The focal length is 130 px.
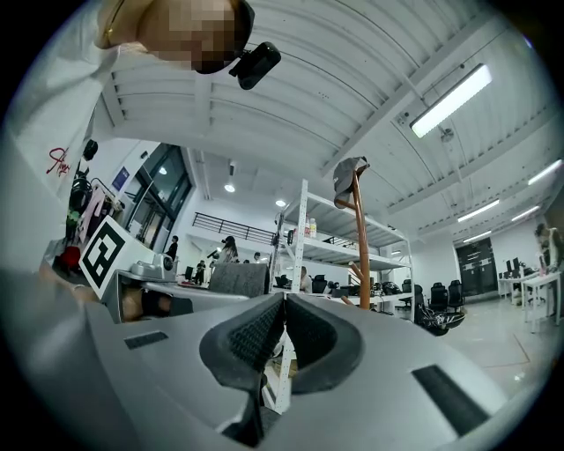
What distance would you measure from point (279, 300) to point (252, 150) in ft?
6.63

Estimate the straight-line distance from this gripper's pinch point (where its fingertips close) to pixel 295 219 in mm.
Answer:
1330

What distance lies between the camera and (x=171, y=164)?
124.16 inches

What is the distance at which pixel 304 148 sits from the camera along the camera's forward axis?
1.67m

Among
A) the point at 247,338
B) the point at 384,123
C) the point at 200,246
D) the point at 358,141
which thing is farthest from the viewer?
the point at 200,246

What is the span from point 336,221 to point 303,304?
1466 millimetres

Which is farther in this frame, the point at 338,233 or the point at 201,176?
the point at 201,176

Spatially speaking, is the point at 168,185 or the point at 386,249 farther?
the point at 168,185

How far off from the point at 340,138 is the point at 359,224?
159.6cm

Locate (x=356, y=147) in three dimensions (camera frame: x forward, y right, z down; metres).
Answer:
(1.343, 0.857, -0.981)

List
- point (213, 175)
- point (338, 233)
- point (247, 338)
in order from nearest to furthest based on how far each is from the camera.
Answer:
point (247, 338)
point (338, 233)
point (213, 175)

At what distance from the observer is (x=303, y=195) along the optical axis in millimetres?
1030

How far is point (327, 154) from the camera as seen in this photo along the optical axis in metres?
1.71

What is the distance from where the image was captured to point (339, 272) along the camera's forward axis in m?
3.70

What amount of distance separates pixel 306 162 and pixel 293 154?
234mm

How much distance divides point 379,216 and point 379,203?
0.38 metres

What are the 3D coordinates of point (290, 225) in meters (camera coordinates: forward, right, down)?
(1.460, 0.056, -0.032)

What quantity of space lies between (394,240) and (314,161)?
5.706ft

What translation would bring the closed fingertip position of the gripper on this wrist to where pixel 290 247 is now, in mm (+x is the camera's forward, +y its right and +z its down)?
(940, 48, 100)

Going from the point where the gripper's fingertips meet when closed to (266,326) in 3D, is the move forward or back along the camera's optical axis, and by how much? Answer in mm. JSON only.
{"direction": "back", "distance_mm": 28}

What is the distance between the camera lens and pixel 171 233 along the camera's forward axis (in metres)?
4.13

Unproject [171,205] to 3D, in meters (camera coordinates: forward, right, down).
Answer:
(3.891, -4.096, -0.835)

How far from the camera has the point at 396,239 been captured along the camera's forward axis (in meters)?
1.64

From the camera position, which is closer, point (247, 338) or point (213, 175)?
point (247, 338)

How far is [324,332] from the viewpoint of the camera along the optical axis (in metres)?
0.06

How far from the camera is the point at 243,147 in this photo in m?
1.65

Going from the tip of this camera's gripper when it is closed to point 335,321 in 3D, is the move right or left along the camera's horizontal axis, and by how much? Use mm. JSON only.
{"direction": "right", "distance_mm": 35}
